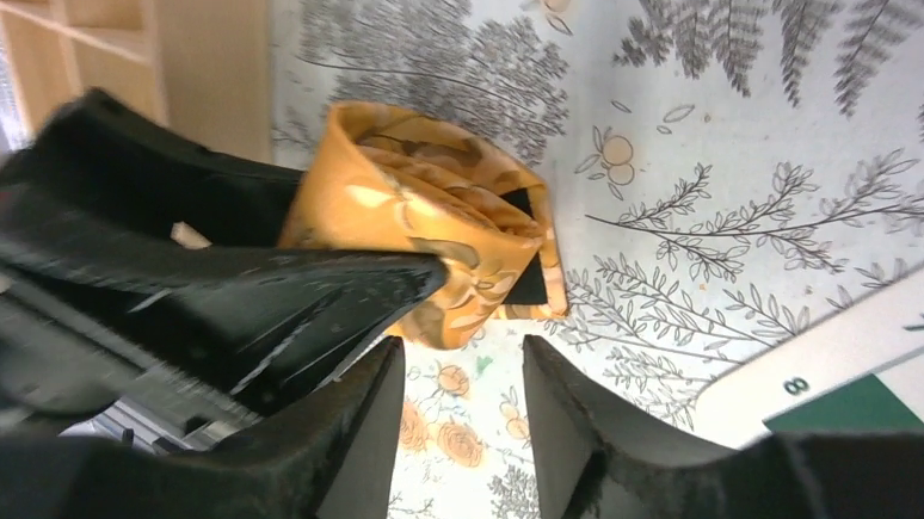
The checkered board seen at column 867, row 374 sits 5 in from the gripper's fingertips.
